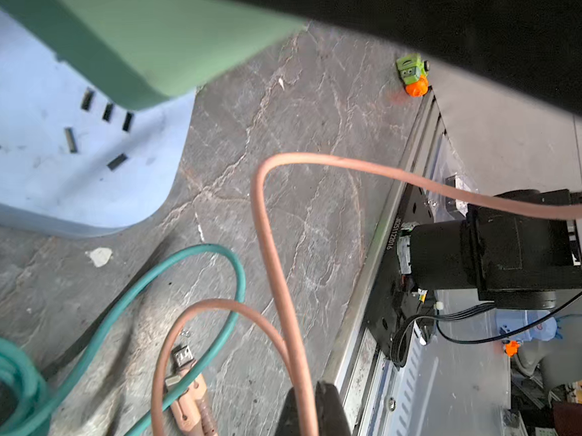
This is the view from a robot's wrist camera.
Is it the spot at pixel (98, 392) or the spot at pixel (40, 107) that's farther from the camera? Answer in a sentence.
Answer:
For the spot at pixel (98, 392) versus the spot at pixel (40, 107), the deeper object is the spot at pixel (98, 392).
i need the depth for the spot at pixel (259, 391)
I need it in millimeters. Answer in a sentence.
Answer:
Looking through the camera, the spot at pixel (259, 391) is about 182 millimeters away.
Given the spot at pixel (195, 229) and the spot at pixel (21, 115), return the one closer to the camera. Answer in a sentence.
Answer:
From the camera's viewpoint, the closer of the spot at pixel (195, 229) and the spot at pixel (21, 115) is the spot at pixel (21, 115).
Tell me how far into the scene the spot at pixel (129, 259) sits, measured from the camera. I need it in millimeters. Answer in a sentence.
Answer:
The distance between the lens and the spot at pixel (129, 259) is 140 millimeters.
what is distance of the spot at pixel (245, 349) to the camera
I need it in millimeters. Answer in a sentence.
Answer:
By my estimate, the spot at pixel (245, 349) is 178 millimeters from the camera.
